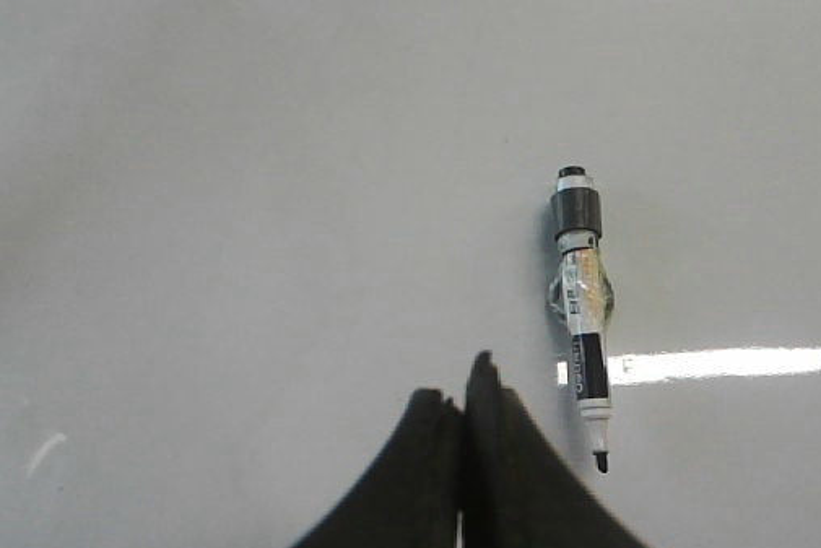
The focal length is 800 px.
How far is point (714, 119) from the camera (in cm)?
39.6
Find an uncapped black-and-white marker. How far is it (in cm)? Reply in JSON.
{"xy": [581, 317], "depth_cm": 35.6}
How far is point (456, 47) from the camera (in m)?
0.411
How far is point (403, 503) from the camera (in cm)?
8.7
